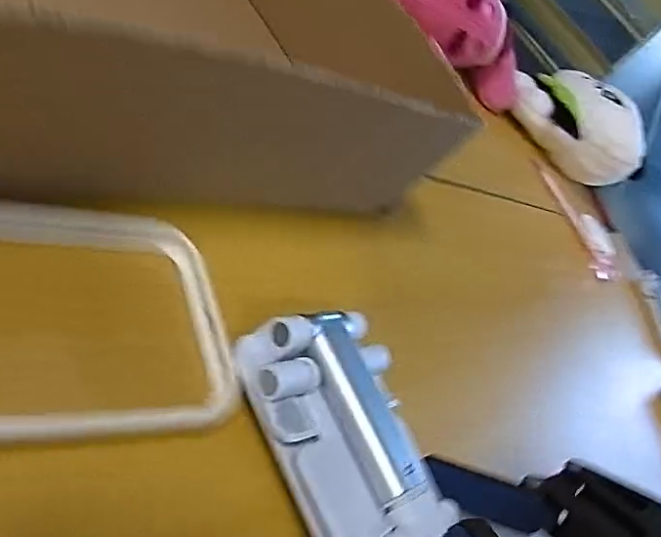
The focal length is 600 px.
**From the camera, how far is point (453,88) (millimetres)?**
286 mm.

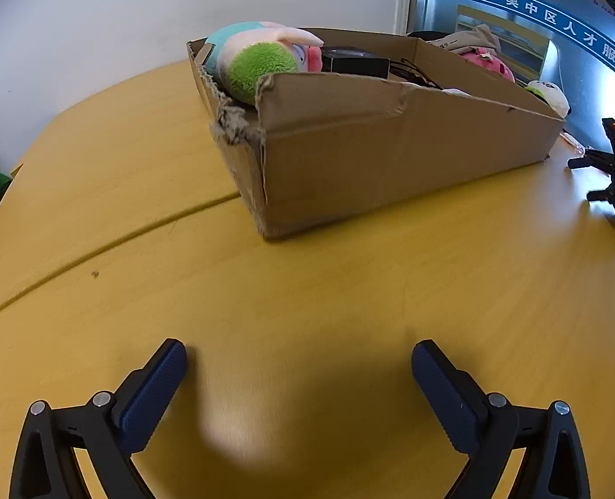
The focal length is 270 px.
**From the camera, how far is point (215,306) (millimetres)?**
120 mm.

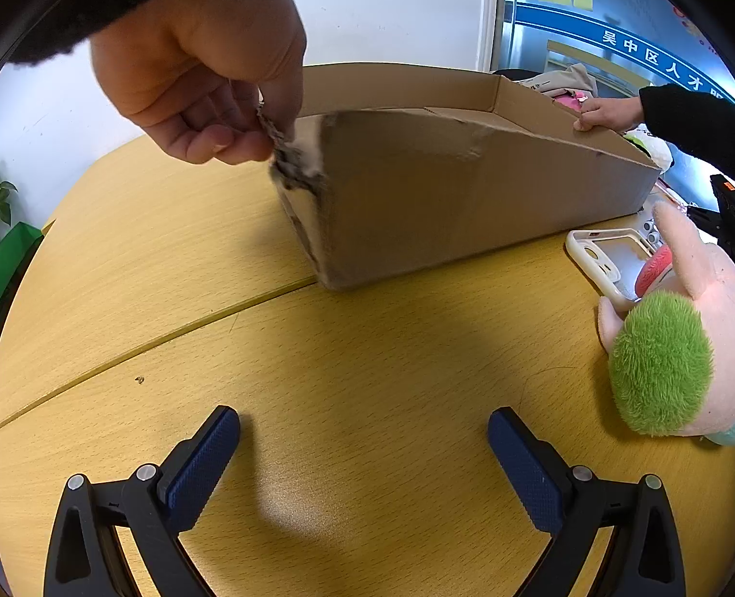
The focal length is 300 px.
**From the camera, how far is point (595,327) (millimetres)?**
153 mm.

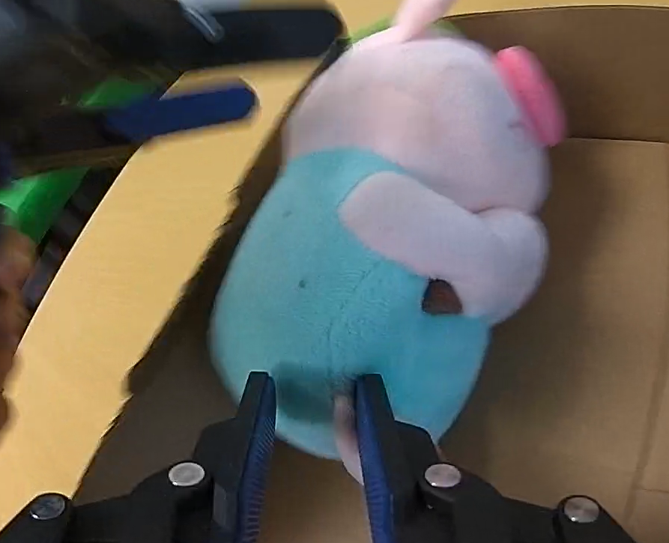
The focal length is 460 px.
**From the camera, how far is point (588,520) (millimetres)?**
67 mm.

